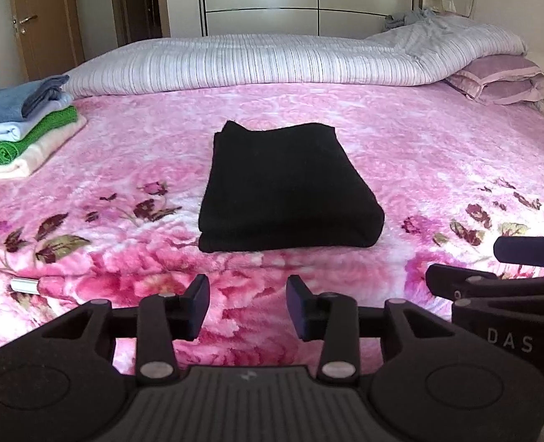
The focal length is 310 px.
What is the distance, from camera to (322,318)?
0.325 ft

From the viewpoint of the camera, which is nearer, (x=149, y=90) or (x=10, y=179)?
(x=10, y=179)

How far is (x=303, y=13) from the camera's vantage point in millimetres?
2026

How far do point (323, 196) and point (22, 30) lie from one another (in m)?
2.11

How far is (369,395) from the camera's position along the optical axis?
0.05 m

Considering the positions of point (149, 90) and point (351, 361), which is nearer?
point (351, 361)

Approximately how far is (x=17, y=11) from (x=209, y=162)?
74.57 inches

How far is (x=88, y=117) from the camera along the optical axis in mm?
770

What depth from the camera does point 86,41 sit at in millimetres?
2663

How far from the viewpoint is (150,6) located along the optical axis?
296.4cm

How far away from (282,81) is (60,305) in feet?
2.98

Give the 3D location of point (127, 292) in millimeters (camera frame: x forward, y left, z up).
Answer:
(296, 151, -77)

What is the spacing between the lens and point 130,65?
34.96 inches

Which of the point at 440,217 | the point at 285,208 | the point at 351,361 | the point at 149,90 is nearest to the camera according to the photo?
the point at 351,361

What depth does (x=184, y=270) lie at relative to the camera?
1.055 ft

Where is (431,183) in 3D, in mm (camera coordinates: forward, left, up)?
(473, -270, 59)

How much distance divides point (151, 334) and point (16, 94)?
27.23 inches

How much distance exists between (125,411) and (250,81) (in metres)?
1.02

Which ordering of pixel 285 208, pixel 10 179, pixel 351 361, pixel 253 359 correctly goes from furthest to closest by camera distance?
1. pixel 10 179
2. pixel 285 208
3. pixel 253 359
4. pixel 351 361

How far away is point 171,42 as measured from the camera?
41.09 inches

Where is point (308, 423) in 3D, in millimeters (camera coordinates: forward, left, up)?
(47, -7, -37)

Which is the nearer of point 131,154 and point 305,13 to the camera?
point 131,154

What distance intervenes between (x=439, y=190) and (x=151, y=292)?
445mm
